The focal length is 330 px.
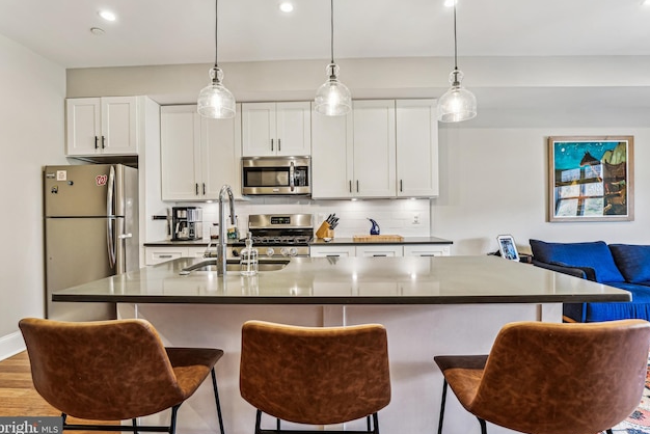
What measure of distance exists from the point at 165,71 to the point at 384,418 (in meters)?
3.54

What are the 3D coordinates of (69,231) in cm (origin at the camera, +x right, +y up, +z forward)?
(-236, -13, 306)

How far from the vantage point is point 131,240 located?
10.6 feet

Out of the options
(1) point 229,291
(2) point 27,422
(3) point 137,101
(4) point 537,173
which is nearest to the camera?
(1) point 229,291

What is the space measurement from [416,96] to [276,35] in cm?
151

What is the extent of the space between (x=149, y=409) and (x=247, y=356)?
1.26 ft

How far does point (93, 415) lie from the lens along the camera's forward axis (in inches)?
41.4

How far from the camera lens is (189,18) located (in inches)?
102

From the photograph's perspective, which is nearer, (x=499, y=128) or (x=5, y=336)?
(x=5, y=336)

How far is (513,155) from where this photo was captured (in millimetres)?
3938

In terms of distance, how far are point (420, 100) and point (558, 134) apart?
1.78m

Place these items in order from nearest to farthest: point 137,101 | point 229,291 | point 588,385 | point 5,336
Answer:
point 588,385 < point 229,291 < point 5,336 < point 137,101

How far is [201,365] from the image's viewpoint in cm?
126

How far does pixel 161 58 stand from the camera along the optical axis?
322 cm

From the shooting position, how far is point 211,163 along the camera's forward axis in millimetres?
3567

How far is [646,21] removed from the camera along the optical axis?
106 inches

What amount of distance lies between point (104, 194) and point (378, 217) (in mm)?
2774

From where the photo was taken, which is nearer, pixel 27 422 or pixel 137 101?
pixel 27 422

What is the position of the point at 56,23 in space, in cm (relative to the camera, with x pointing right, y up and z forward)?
(-213, 154, 265)

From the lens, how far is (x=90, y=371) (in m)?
1.00

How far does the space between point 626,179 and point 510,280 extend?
3.69m

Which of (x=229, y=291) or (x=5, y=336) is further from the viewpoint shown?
(x=5, y=336)

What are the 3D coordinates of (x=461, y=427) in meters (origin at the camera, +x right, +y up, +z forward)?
(0.62, -0.95, 1.50)
